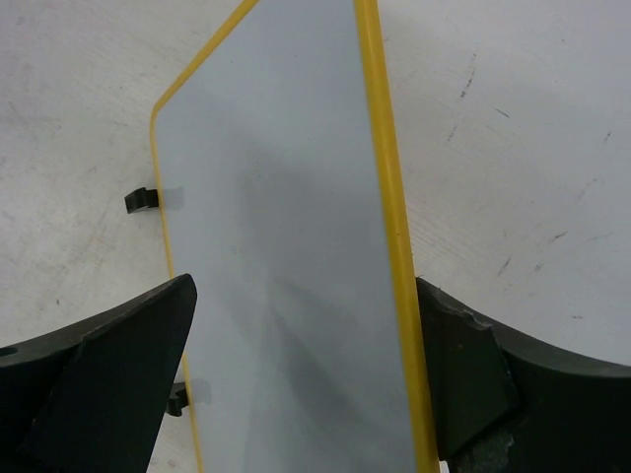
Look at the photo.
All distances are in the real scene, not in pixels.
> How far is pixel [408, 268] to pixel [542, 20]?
27 cm
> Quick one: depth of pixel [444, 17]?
28 cm
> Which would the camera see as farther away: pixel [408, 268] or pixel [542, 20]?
Pixel [542, 20]
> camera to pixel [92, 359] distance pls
8 cm
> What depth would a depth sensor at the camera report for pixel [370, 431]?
13 cm
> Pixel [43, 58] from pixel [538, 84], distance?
38 cm
